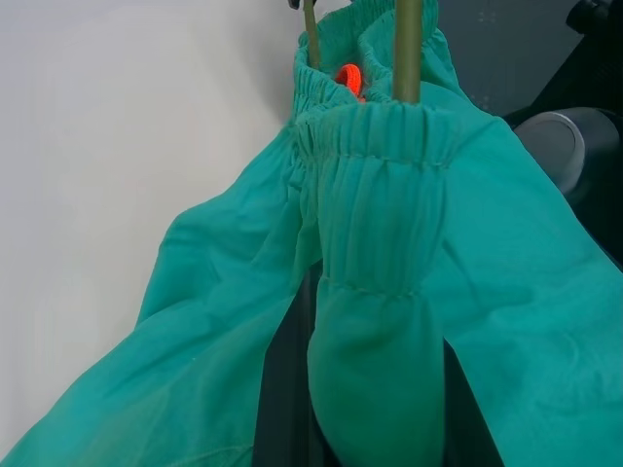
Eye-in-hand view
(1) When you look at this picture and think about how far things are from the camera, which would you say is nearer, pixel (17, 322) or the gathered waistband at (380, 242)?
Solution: The gathered waistband at (380, 242)
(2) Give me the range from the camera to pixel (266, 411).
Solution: Around 5.7 cm
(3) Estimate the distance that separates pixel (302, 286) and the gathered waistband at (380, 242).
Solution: Around 2.2 cm
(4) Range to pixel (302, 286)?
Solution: Around 7.4 cm
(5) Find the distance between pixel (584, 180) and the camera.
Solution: Around 33.1 cm
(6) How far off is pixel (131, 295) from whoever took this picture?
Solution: Around 18.6 cm
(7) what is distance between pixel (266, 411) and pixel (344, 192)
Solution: Around 3.6 cm
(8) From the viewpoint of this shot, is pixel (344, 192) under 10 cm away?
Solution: Yes
